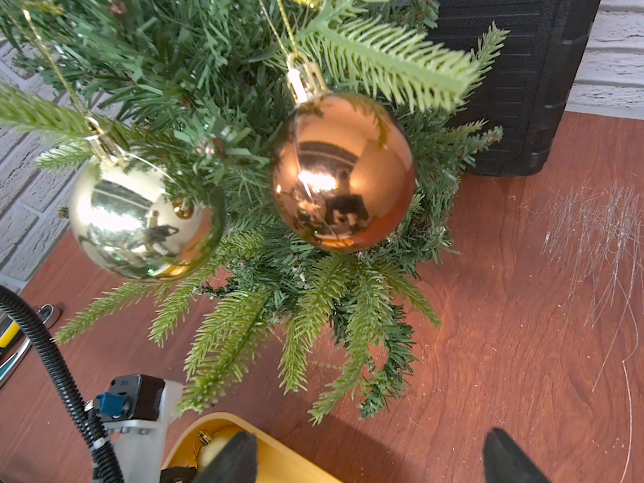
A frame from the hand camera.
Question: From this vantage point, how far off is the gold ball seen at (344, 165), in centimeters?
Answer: 10.2 cm

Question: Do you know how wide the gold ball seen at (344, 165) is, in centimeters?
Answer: 4.4 cm

